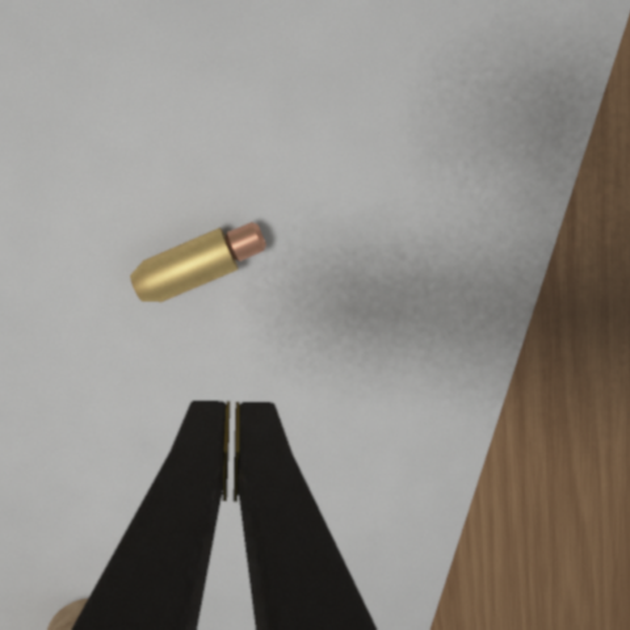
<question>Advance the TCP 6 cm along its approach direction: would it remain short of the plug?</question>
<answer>yes</answer>
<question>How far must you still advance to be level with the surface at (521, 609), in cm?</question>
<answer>13.6 cm</answer>
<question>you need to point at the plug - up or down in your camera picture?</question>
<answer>up</answer>
